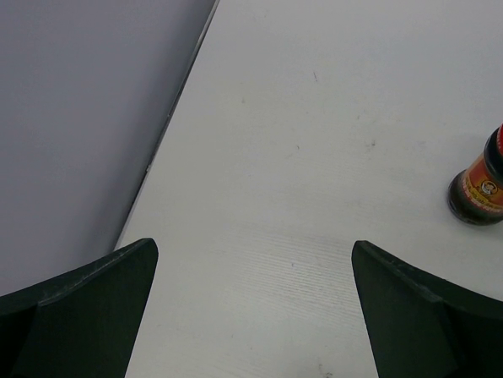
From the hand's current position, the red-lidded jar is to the right.
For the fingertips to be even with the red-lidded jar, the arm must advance 110 millimeters.
